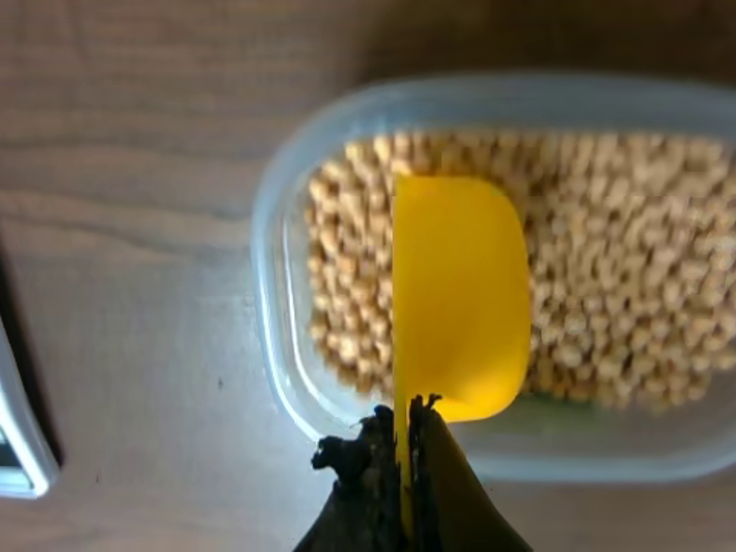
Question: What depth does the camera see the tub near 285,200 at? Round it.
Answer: 14 cm

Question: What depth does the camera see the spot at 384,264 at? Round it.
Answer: 16 cm

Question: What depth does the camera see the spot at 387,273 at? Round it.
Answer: 16 cm

